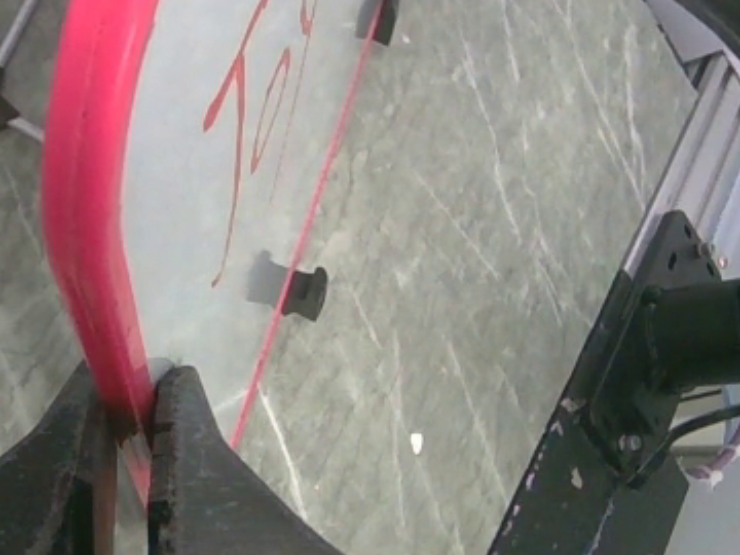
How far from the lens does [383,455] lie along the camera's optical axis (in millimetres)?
432

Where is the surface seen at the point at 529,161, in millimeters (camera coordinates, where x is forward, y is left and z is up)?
(564, -91, 70)

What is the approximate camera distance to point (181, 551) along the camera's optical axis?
0.07 m

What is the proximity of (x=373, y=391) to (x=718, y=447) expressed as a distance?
1.005 feet

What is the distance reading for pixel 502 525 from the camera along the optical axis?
485 mm

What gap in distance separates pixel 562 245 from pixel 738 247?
9.02 inches

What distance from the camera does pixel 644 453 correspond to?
22.75 inches

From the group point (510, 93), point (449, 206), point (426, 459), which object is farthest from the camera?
point (510, 93)

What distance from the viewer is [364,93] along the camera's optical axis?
0.47 m

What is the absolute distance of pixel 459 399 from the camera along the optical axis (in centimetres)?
47.9

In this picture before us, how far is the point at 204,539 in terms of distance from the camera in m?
0.08

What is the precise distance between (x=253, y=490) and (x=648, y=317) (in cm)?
53.5

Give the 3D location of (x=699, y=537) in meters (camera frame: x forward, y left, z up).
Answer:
(0.623, -0.205, -0.167)

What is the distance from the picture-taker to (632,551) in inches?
22.05

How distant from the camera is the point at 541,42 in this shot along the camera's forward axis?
1.966ft

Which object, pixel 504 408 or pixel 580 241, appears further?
pixel 580 241

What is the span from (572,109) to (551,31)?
53 millimetres

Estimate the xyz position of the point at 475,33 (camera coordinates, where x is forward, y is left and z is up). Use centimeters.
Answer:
(54.8, -5.9, 14.4)

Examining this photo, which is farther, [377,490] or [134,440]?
[377,490]

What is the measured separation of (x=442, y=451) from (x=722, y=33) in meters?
0.28

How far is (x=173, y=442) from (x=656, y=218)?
1.964ft

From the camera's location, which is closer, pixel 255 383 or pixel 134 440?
pixel 134 440

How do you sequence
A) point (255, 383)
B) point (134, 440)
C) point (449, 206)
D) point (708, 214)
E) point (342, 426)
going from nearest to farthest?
1. point (134, 440)
2. point (255, 383)
3. point (342, 426)
4. point (449, 206)
5. point (708, 214)
